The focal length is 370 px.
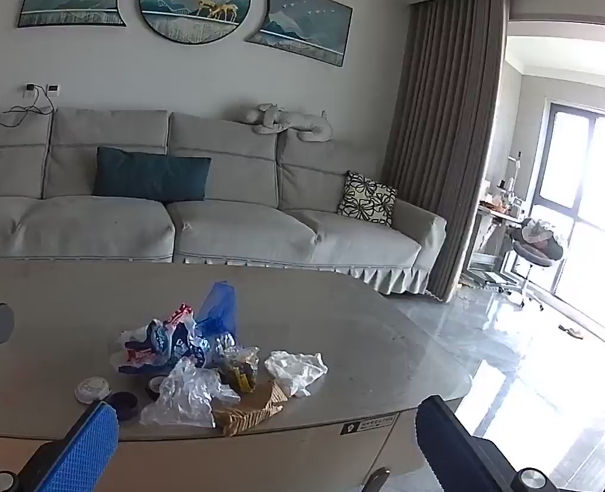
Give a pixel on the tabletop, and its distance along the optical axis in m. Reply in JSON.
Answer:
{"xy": [357, 329], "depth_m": 0.861}

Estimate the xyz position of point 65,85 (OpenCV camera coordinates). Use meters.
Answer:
(-1.437, -1.091, 1.816)

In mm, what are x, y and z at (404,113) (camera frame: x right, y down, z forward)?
(848, -1110, 2819)

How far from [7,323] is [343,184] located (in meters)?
2.509

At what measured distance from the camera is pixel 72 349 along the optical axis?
0.531 meters

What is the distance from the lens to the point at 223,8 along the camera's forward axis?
209.9cm

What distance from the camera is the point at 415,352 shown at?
2.649 ft

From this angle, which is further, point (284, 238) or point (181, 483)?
point (284, 238)

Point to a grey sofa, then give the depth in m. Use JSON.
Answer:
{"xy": [160, 215], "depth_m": 1.603}

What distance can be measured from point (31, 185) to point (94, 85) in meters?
0.762

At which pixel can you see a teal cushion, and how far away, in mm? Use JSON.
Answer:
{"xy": [151, 174], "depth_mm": 1830}

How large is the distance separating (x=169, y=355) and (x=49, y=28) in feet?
7.909

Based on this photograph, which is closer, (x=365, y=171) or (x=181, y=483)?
(x=181, y=483)

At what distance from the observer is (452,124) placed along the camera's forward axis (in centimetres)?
239.2

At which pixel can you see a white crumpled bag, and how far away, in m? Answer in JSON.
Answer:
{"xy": [295, 369], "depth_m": 0.581}

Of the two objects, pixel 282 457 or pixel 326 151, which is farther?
pixel 326 151

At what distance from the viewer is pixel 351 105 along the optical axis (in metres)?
2.730

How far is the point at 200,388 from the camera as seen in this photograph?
442 mm

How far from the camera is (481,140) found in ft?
7.174

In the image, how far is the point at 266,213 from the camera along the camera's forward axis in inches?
79.27

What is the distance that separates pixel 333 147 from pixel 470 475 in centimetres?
258.4
